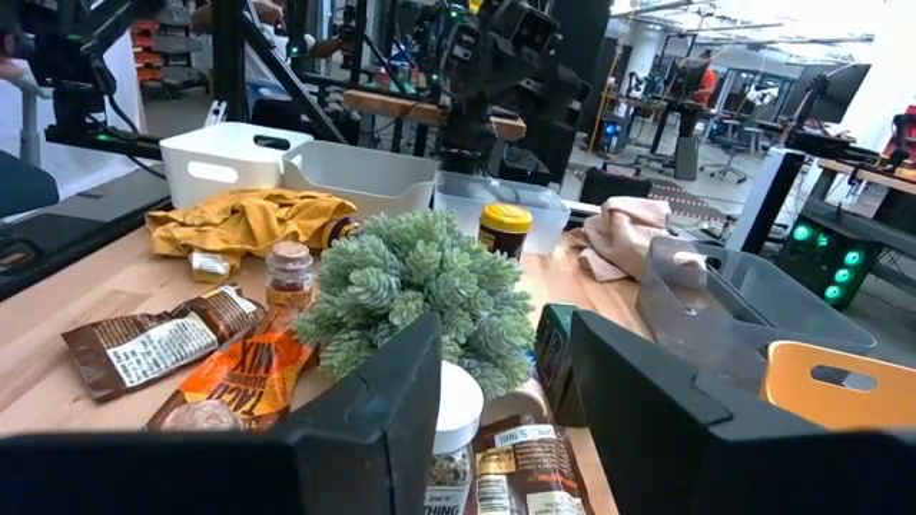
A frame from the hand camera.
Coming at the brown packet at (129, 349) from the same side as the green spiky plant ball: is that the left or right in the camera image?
right
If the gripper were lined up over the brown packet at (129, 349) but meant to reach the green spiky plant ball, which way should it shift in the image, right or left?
right
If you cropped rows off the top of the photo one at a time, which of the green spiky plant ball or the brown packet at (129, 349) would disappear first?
the green spiky plant ball
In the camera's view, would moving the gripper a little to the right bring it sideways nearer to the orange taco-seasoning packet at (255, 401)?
no
